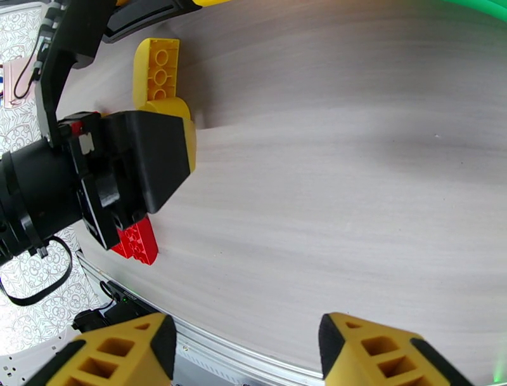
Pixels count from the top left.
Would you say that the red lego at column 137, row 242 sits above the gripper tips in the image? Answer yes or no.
Yes.

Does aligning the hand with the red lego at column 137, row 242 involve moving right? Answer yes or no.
no

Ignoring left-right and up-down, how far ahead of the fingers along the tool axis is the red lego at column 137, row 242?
Looks like 0.175 m.

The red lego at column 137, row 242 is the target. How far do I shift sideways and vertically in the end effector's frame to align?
The gripper should go 0.137 m to the left and 0.095 m down.

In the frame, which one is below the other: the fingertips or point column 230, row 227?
In the frame, the fingertips are below point column 230, row 227.

